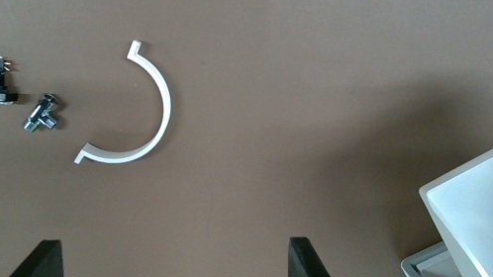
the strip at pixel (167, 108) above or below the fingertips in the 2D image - Above.
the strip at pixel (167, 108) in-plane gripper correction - 4 centimetres to the left / 2 centimetres up.
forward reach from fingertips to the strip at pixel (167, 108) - 37 centimetres.
